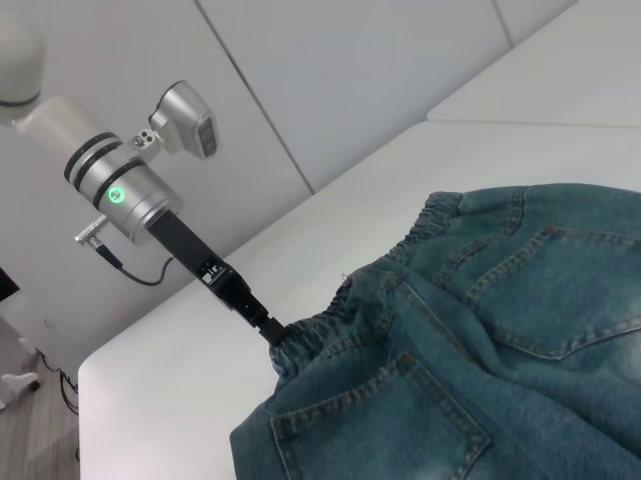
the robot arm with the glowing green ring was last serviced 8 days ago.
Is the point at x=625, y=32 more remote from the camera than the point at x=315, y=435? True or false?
True

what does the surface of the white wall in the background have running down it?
it has thin dark seam lines between its panels.

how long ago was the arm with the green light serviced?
8 days ago

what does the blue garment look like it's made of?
it looks like it's made of denim.

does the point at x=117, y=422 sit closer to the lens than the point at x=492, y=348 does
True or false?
False

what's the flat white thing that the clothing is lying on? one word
table

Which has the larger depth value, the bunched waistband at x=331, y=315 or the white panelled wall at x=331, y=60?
The white panelled wall

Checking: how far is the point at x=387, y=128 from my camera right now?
35.3 in

